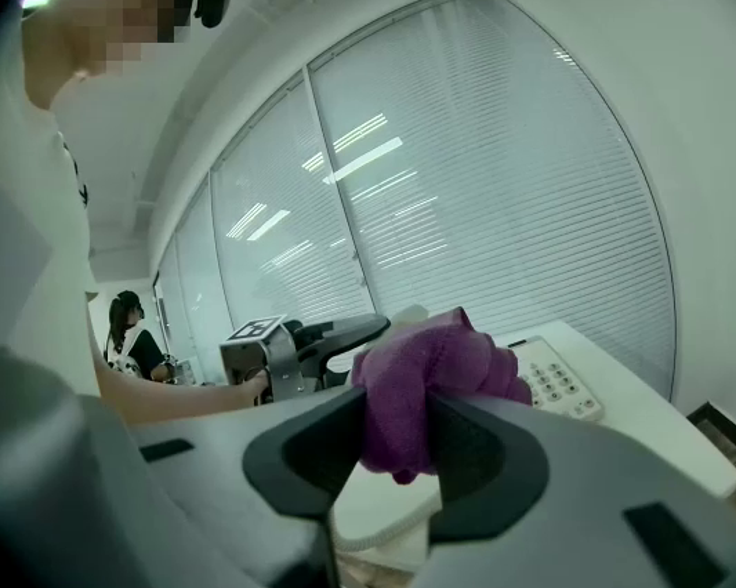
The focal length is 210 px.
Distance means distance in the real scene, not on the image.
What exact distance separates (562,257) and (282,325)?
760 mm

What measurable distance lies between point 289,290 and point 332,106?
0.924 m

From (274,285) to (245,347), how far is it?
94.1 centimetres

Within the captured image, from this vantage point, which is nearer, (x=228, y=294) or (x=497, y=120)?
(x=497, y=120)

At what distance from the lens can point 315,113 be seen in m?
0.794

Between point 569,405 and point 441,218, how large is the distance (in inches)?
24.43

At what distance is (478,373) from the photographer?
9.6 centimetres

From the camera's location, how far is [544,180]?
46.5 cm

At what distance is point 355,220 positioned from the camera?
80.3 cm

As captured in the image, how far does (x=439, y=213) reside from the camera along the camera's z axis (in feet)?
2.125

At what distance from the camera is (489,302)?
617mm

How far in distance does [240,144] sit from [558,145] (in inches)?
70.71

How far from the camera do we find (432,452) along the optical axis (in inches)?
3.35

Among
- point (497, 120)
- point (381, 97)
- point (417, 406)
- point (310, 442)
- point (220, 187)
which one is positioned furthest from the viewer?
point (220, 187)

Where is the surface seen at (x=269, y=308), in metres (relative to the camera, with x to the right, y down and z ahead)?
(-0.543, 0.084, 1.118)

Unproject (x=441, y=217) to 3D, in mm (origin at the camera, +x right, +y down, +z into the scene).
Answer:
(246, -261, 648)

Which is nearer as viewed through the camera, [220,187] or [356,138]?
[356,138]

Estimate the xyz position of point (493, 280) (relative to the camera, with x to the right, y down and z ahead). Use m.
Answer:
(0.407, -0.039, 0.601)

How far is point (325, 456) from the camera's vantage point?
71mm

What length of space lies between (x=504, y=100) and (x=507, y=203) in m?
0.404

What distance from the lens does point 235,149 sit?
3.923ft

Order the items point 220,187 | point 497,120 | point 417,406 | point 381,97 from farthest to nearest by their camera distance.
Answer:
point 220,187 → point 381,97 → point 497,120 → point 417,406

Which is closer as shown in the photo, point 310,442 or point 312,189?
point 310,442
